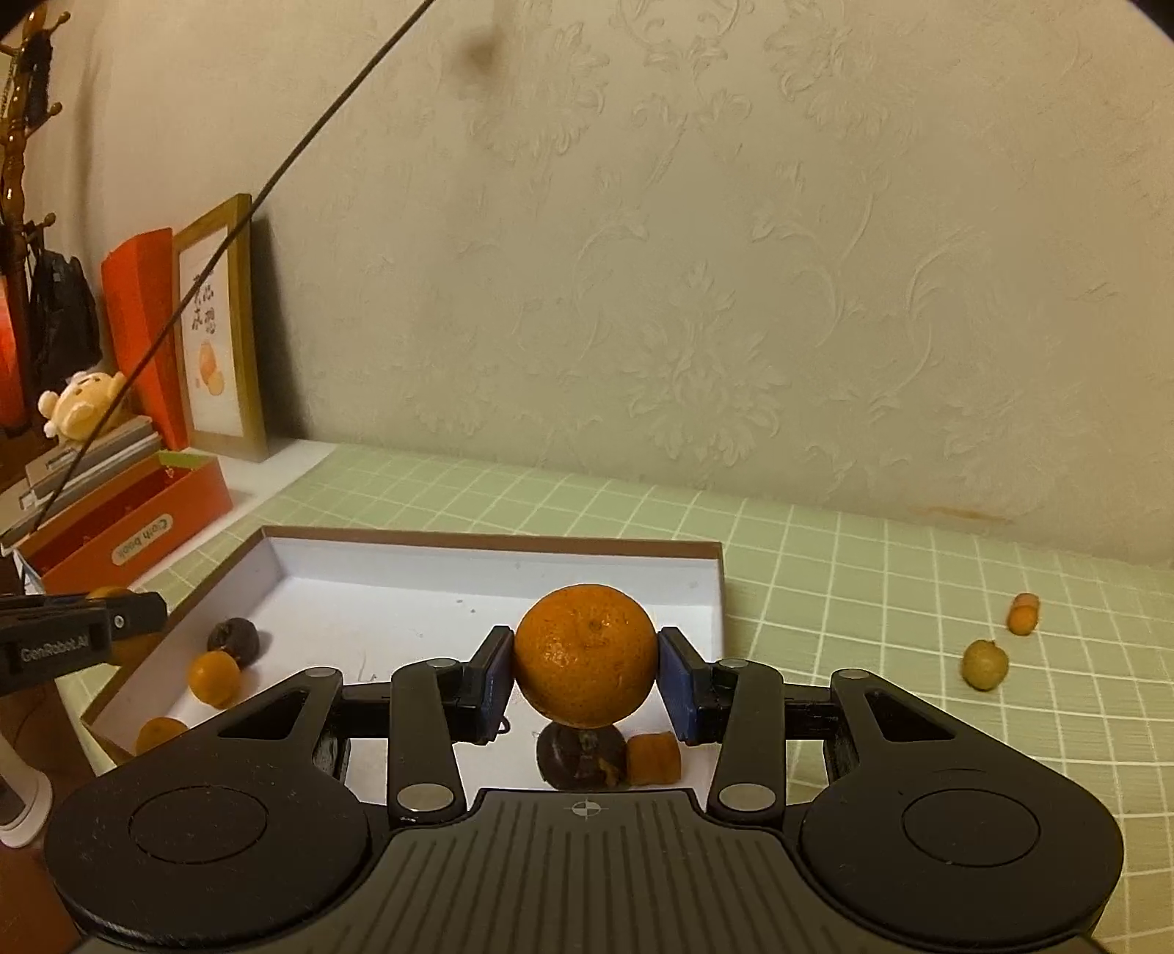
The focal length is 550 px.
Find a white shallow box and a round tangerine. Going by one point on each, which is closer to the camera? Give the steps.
White shallow box: at (365, 604), depth ≈ 34.3 cm
Round tangerine: at (585, 643), depth ≈ 12.4 cm
Comparison: 12.4 < 34.3
Closer to the camera: round tangerine
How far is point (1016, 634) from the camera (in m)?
0.253
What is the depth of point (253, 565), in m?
0.348
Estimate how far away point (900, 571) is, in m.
0.323
